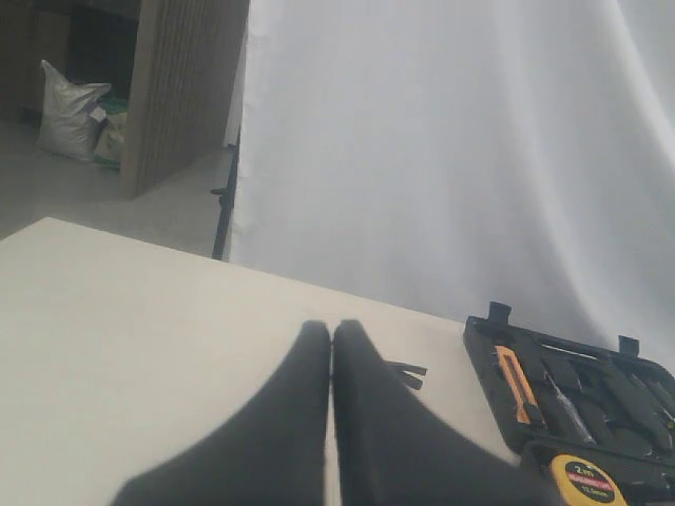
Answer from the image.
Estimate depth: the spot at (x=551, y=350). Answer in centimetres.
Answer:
55.4 cm
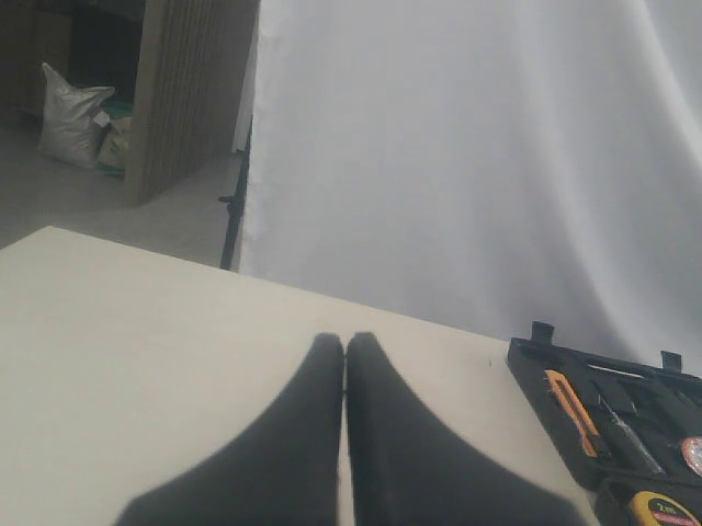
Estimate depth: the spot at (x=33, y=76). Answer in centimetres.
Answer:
227.4 cm
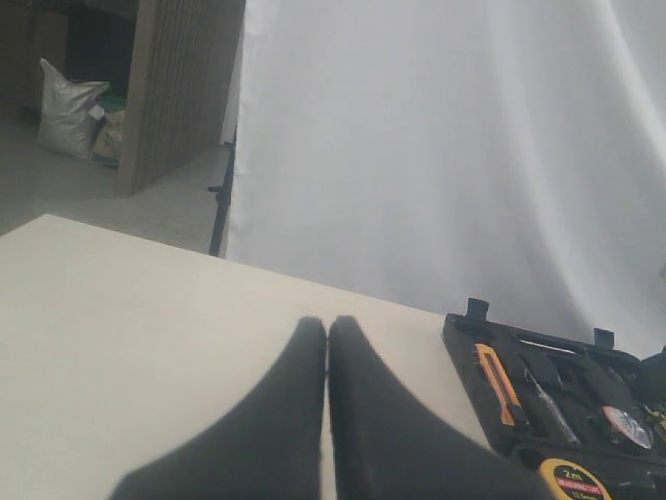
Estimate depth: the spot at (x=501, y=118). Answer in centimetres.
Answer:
65.0 cm
